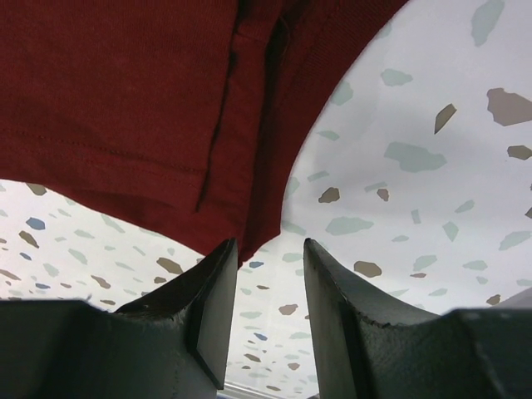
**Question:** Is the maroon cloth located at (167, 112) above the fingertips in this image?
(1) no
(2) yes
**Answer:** (2) yes

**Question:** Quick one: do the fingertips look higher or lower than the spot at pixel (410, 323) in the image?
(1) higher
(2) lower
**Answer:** (1) higher

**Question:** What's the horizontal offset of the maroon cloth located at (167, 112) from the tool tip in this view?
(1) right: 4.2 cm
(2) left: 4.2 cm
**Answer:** (2) left: 4.2 cm

